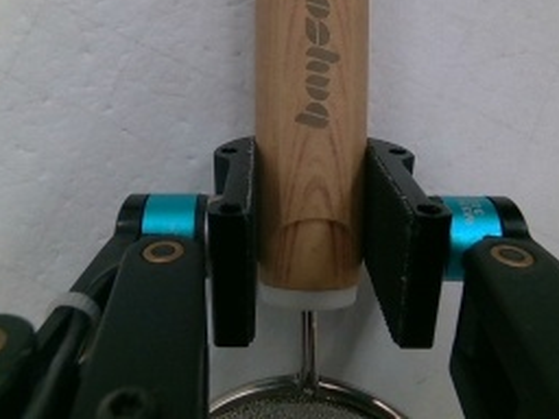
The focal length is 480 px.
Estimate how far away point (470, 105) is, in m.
0.115
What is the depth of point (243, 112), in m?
0.112
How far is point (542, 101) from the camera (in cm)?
11.6
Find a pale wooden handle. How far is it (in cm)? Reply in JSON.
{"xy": [311, 51], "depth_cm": 8.4}
